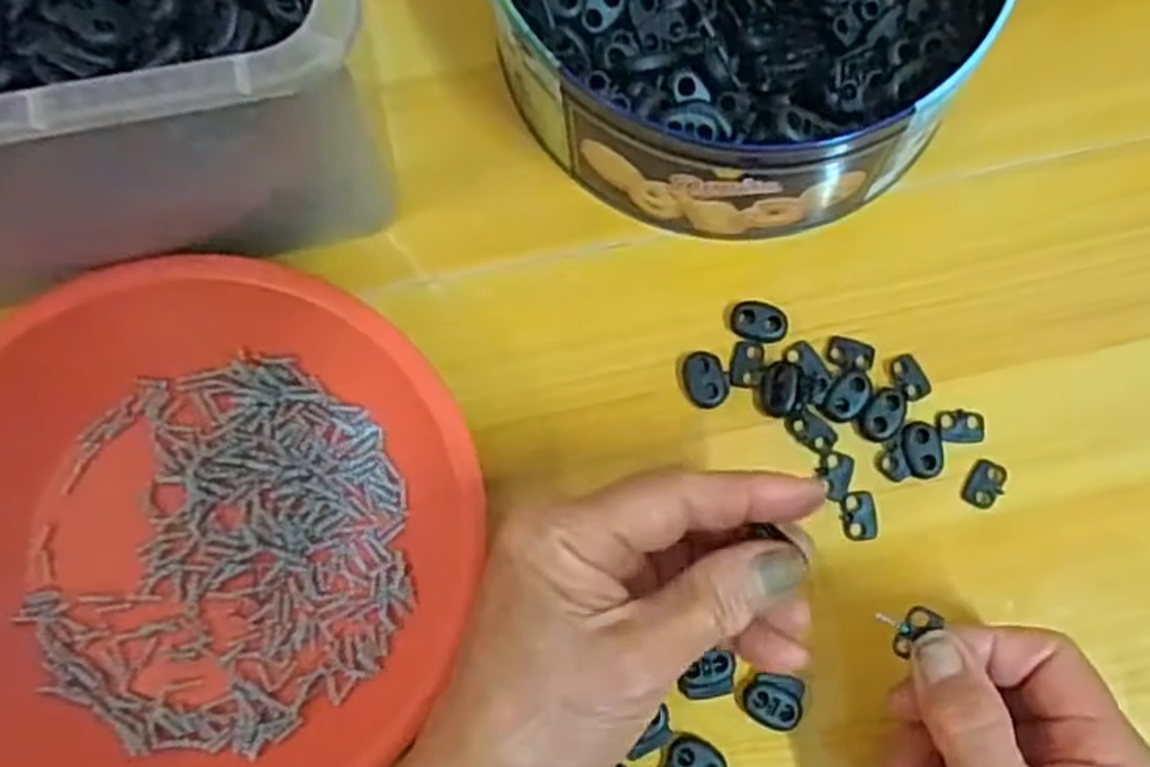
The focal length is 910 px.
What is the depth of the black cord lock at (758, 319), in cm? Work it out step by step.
Edge pixels: (727, 322), (788, 322)
Physical span ≈ 2.3 cm
Span in the image = 788 - 727 = 61 px
Distance = focal length · physical span / span in the image = 910 · 2.3 / 61 = 34.3 cm
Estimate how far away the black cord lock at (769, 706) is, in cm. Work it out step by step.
Edge pixels: (740, 702), (804, 702)
Physical span ≈ 2.3 cm
Span in the image = 804 - 740 = 64 px
Distance = focal length · physical span / span in the image = 910 · 2.3 / 64 = 32.7 cm
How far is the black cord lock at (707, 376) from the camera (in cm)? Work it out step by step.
Edge pixels: (703, 350), (703, 409)
Physical span ≈ 2.2 cm
Span in the image = 409 - 350 = 59 px
Distance = focal length · physical span / span in the image = 910 · 2.2 / 59 = 33.9 cm
